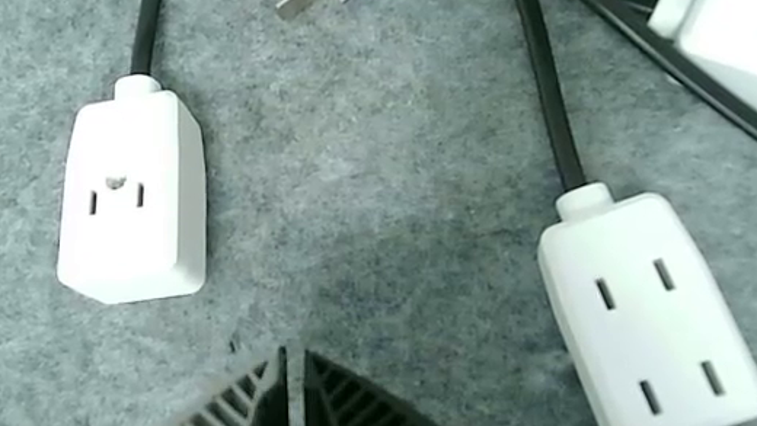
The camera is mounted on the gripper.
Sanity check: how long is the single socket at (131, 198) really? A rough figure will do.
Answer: Approx. 58 mm.
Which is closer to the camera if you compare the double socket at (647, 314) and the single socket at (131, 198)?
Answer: The double socket.
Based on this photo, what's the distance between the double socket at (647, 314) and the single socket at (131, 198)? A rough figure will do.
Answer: Approx. 115 mm.
